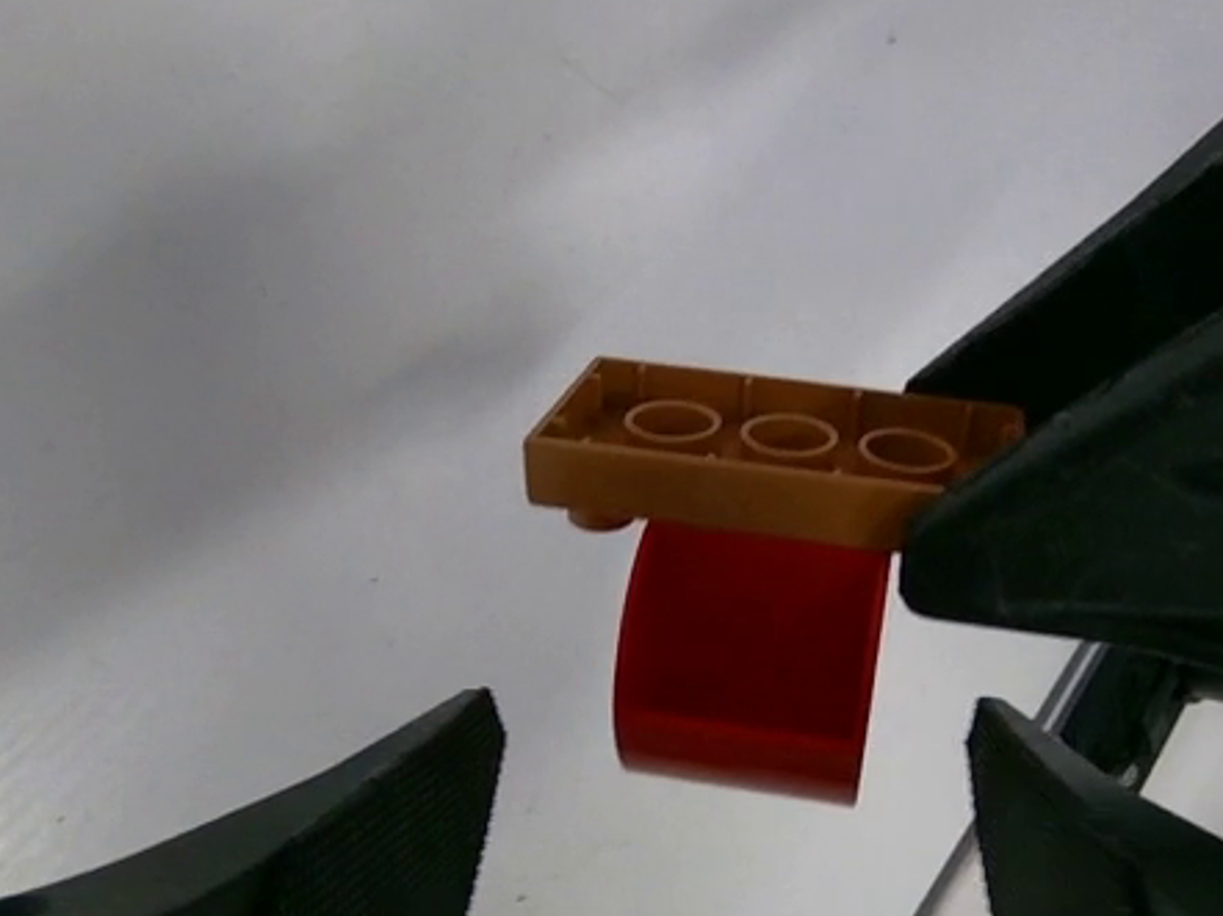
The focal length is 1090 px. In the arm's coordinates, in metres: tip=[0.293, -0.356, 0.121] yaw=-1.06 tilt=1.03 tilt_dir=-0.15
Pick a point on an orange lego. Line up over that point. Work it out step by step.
Orange lego: pixel (803, 460)
Where the gripper would land: (728, 713)
Offset right in the image ≈ -0.005 m (as if seen from straight overhead; perspective puts the point's pixel right of the landing spot)
Offset up in the image ≈ 0.035 m
Image right, in the arm's axes = (cos(yaw), sin(yaw)) = (cos(-1.06), sin(-1.06)) = (0.489, -0.872)
Image up, in the arm's axes = (-sin(yaw), cos(yaw)) = (0.872, 0.489)
Move = offset right × image right + offset up × image up = -0.005 × (0.489, -0.872) + 0.035 × (0.872, 0.489) = (0.028, 0.021) m
New position = tip + move = (0.293, -0.356) + (0.028, 0.021) = (0.321, -0.335) m
Length of the move = √(0.028² + 0.021²) = 0.035 m
Lined up to begin with (within 0.02 m)? 0.035 ≥ 0.02, so no
